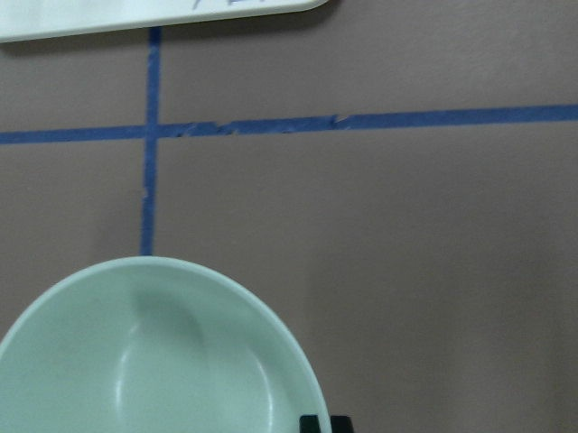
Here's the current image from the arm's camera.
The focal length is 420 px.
Report the depth value at the spot at (11, 37). (Unit: centimeters) Answer in JSON. Answer: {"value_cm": 32.3}
depth of the spot at (72, 209)
(Unit: centimeters) Answer in JSON. Answer: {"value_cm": 30.4}
From where the camera sits, does the spot at (374, 32) lie nearer than the spot at (181, 359)? Answer in JSON. Answer: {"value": false}
